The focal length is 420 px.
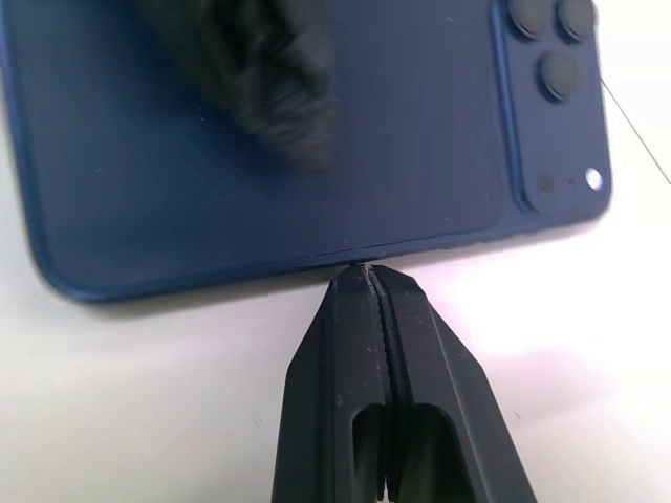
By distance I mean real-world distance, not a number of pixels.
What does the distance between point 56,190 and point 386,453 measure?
75 mm

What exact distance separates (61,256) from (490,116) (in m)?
0.11

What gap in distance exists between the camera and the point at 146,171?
0.263 feet

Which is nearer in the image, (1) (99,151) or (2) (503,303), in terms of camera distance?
(1) (99,151)

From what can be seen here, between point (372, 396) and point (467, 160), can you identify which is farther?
point (467, 160)

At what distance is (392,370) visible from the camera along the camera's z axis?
63 millimetres

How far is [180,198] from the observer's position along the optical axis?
0.269ft

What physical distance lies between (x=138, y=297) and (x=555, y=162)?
11.8cm

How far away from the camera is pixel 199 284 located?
84 mm

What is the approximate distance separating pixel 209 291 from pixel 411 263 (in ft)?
0.17

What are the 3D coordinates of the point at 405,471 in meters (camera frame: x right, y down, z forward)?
(0.011, 0.033, 0.061)

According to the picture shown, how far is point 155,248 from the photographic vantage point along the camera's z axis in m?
0.08

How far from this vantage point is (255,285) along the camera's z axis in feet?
0.31

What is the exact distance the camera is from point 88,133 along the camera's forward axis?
78 mm

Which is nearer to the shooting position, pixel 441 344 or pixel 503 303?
pixel 441 344

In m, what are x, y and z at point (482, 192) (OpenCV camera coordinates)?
(0.042, -0.016, 0.114)

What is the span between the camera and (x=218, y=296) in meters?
0.10
